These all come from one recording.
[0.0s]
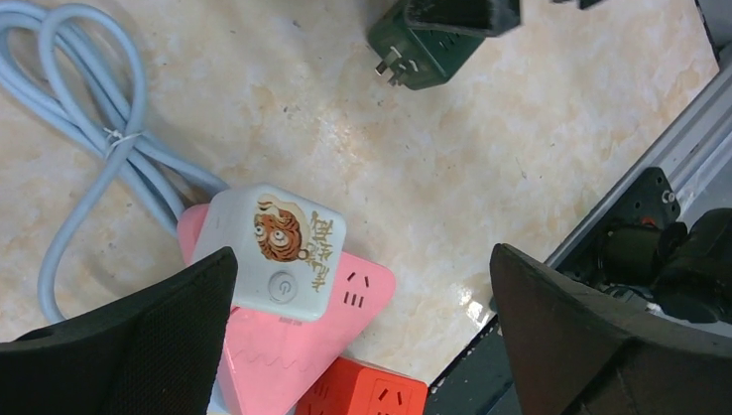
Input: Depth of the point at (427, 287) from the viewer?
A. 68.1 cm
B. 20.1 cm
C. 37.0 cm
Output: C
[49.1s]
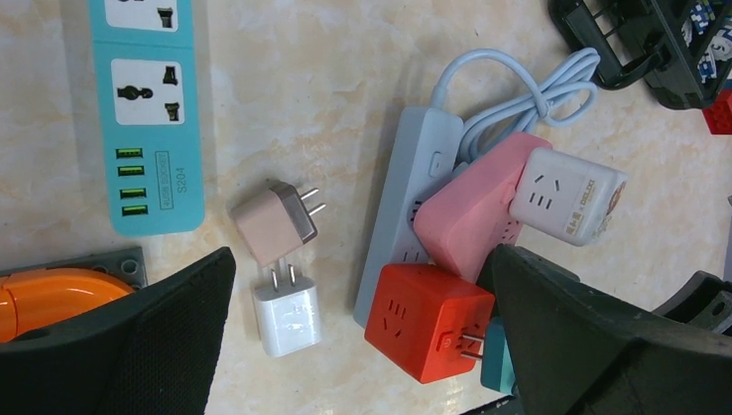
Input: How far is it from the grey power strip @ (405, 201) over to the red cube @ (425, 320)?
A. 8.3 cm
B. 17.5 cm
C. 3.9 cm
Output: A
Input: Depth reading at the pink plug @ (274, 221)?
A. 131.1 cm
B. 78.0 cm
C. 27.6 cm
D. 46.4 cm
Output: C
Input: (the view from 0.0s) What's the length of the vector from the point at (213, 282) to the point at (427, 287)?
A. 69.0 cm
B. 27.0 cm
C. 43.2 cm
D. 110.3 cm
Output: B
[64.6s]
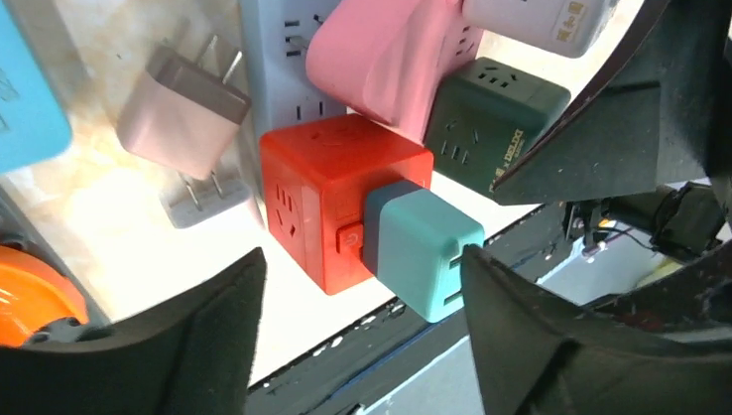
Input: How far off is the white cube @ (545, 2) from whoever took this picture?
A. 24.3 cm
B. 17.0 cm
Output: B
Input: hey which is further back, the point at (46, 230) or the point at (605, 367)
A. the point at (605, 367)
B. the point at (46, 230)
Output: B
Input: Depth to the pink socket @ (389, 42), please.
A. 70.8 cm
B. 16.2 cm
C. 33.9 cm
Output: B
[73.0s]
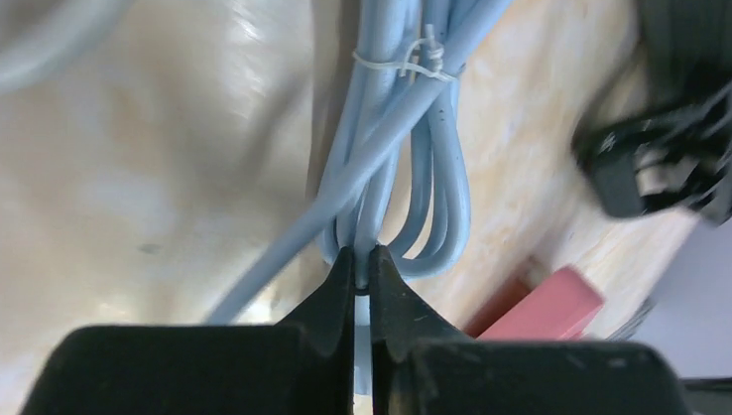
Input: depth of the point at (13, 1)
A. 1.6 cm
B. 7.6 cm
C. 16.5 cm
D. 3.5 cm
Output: B
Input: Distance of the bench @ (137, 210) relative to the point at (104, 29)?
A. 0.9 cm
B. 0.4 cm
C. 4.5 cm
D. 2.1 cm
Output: C
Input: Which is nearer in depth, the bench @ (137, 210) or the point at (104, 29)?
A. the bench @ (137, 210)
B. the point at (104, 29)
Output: B
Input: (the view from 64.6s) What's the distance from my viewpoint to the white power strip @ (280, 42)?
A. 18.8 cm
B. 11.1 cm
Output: A
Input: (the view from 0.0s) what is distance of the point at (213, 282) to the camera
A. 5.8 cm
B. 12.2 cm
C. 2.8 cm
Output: B
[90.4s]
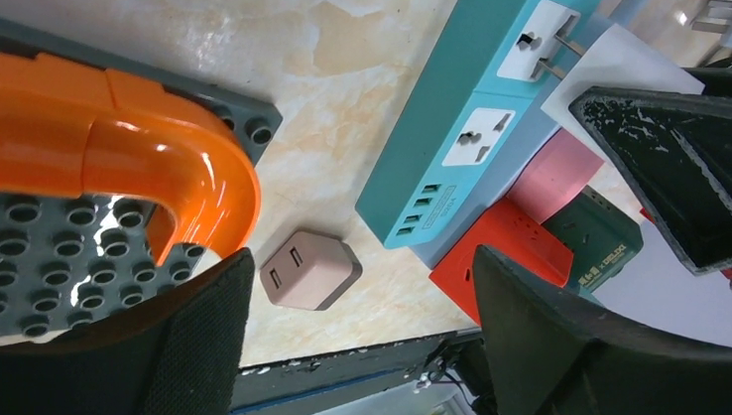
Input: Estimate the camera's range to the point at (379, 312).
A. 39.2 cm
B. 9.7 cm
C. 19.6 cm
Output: A
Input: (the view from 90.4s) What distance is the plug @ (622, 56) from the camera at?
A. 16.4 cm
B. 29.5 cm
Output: A
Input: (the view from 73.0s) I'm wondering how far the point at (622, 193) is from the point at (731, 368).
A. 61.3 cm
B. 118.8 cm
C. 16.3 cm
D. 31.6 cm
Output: A
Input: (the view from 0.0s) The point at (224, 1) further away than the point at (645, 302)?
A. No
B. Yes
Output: A
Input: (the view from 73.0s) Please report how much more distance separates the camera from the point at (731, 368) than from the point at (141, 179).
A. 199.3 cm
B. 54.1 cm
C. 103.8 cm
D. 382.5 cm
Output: B
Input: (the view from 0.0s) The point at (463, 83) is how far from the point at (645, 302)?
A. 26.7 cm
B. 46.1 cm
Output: A
